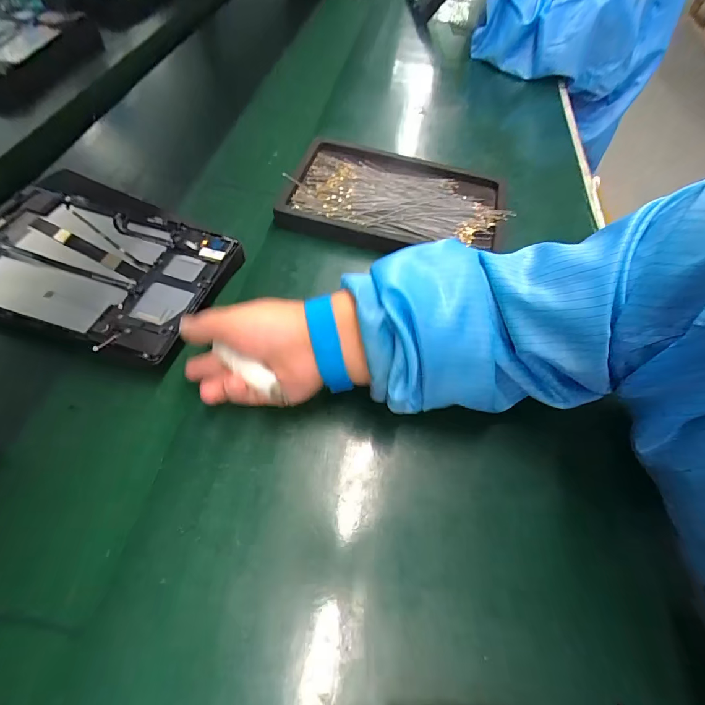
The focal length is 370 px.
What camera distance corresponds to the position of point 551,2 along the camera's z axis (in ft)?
1.85

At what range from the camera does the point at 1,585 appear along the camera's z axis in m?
0.23

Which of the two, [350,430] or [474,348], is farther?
[350,430]

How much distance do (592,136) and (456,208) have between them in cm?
51.4

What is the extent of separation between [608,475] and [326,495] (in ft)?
0.66

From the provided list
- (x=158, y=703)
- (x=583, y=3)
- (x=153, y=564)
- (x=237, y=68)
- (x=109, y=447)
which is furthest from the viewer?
(x=237, y=68)

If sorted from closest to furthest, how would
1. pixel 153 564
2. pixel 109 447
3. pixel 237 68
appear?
pixel 153 564
pixel 109 447
pixel 237 68

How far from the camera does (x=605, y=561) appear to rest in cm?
24.3

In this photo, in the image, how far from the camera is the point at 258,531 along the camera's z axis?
10.00 inches

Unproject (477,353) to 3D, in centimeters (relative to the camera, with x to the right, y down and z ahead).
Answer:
(8.1, 0.1, 23.9)

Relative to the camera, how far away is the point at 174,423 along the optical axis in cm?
28.7

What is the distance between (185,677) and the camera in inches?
8.23

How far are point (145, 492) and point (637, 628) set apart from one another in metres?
0.33

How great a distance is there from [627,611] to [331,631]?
0.604 feet

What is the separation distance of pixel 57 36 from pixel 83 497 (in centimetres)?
75.4

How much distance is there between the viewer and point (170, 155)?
1.39m

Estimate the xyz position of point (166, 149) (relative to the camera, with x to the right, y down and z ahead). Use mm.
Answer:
(-675, -736, 1350)

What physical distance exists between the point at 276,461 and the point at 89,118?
571mm

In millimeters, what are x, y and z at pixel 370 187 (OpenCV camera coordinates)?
(20, -188, 423)

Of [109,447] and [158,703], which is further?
[109,447]

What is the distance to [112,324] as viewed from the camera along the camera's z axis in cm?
30.8

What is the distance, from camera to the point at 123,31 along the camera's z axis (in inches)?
27.36

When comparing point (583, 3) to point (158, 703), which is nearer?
point (158, 703)
